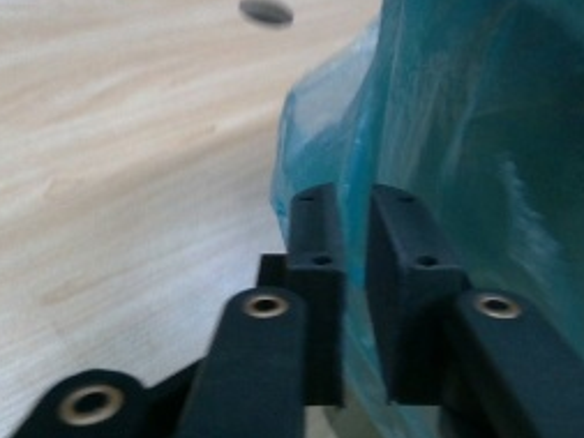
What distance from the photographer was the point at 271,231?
0.282 metres

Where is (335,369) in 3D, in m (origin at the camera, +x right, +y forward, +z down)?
(0.007, 0.080, 0.024)

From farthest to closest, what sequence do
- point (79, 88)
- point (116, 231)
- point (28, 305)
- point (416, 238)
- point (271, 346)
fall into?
point (79, 88)
point (116, 231)
point (28, 305)
point (416, 238)
point (271, 346)

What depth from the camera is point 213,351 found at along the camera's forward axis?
0.063 m

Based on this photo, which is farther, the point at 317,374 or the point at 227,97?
the point at 227,97

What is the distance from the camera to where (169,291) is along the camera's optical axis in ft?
0.795

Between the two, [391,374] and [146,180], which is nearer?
[391,374]

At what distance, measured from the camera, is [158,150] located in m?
0.301

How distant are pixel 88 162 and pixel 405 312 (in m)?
0.246

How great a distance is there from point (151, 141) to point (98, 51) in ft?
0.316

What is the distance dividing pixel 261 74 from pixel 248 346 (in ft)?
1.113

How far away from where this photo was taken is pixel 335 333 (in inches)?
3.17

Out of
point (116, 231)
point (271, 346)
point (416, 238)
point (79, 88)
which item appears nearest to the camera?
point (271, 346)

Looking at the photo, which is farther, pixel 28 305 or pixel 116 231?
pixel 116 231

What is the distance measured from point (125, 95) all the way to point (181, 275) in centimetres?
14.3

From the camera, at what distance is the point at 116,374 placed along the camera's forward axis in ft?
0.202

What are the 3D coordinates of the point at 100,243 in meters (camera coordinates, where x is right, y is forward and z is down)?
(-0.094, 0.250, 0.012)

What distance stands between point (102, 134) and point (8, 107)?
2.20 inches

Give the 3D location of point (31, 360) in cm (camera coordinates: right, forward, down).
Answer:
(-10.6, 20.7, 5.8)

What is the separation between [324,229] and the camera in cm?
9.4

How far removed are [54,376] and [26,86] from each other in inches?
7.50

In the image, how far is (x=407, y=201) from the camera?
0.100 m

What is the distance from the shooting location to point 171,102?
1.089 feet
